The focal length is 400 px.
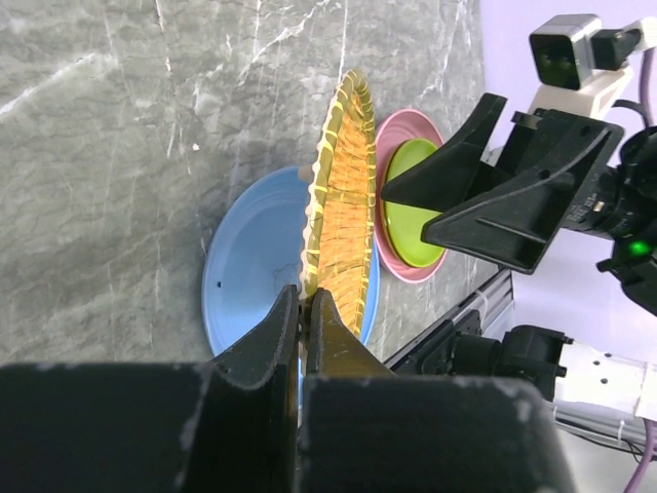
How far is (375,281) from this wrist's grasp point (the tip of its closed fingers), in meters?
0.27

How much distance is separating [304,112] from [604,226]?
10.40 inches

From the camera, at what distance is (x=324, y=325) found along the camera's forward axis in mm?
104

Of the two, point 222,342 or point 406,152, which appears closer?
point 222,342

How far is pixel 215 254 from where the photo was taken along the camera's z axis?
28.9 centimetres

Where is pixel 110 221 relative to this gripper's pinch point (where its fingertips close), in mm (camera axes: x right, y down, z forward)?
(-126, -35, 94)

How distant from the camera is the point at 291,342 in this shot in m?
0.09

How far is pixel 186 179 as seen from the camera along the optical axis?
28.1cm

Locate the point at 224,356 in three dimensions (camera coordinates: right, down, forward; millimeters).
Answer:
(-21, 22, 83)

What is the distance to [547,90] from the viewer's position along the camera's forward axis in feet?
0.97

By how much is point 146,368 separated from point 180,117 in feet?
0.91

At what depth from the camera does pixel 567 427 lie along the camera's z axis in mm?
717

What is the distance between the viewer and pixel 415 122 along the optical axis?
1.551 ft

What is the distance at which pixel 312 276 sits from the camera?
0.453 ft

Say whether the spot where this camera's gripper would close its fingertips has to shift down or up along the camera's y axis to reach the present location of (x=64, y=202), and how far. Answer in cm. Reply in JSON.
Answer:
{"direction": "up", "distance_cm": 4.4}

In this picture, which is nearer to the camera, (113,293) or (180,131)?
(113,293)

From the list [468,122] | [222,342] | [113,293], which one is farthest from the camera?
[468,122]

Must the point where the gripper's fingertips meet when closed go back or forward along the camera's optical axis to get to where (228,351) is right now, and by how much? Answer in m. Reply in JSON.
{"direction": "back", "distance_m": 0.063}

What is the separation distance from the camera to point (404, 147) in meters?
0.45

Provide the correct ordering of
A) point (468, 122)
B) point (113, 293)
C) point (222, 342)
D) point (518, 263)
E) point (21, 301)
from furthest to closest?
point (468, 122) → point (222, 342) → point (518, 263) → point (113, 293) → point (21, 301)

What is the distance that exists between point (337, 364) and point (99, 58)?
0.25m

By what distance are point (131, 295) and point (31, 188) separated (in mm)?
82

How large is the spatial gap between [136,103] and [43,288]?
0.12 metres

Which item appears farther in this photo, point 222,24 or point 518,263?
point 222,24

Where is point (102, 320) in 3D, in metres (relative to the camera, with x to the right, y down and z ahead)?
(-0.136, 0.043, 0.241)

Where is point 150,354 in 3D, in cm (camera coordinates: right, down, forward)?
(-11.7, 7.0, 26.4)

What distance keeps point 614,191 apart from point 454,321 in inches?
13.77
